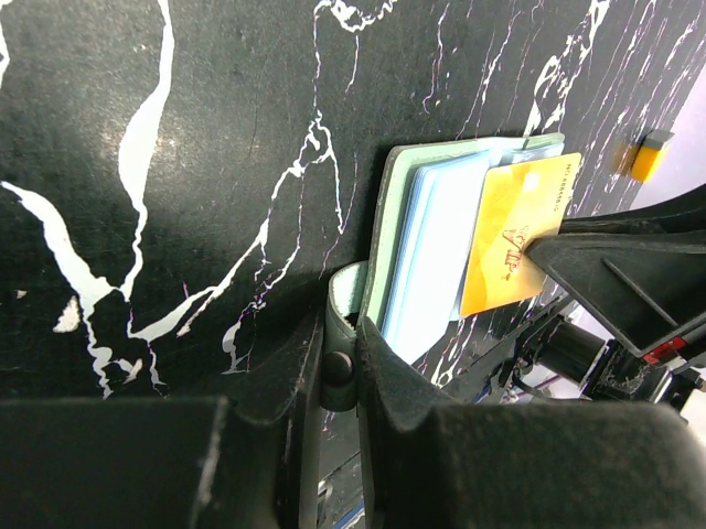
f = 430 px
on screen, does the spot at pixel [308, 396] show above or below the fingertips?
below
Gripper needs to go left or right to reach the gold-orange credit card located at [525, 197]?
right
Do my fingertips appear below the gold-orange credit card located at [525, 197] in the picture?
yes
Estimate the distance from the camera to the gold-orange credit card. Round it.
around 0.20 meters
